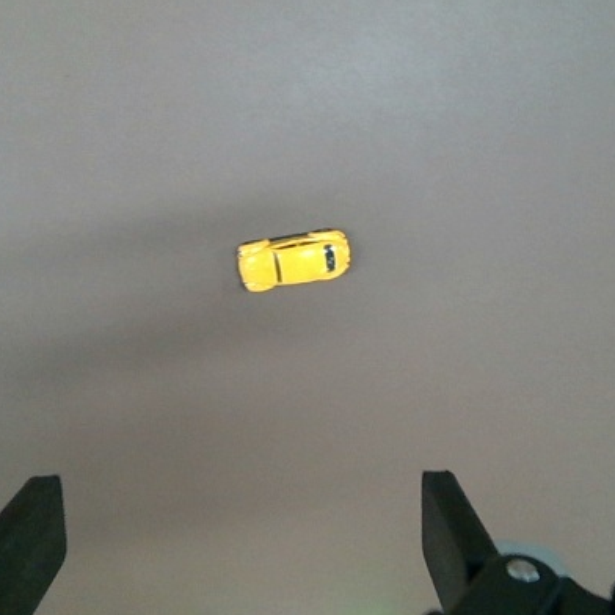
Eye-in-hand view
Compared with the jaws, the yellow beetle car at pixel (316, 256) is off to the right.
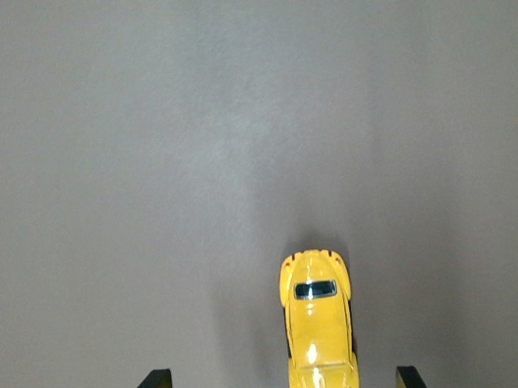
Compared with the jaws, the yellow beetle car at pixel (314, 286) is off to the right.
